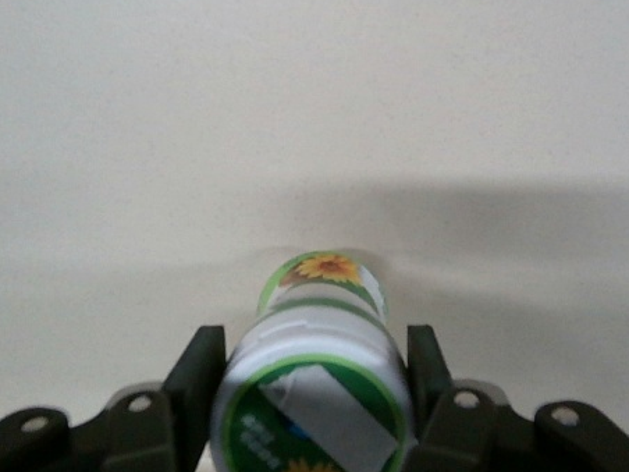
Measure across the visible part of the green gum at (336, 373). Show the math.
True size ≈ 4.5 cm
Edges: (226, 373), (402, 373)
Apparent size = 402 - 226 = 176 px
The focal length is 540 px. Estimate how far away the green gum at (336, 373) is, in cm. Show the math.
Distance from the camera = focal length × true size / apparent size = 540 × 4.5 / 176 = 13.8 cm
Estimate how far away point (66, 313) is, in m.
0.244
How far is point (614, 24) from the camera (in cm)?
22.0
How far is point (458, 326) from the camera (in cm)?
23.9
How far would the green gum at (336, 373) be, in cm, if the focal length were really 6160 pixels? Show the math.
Distance from the camera = focal length × true size / apparent size = 6160 × 4.5 / 176 = 157.5 cm
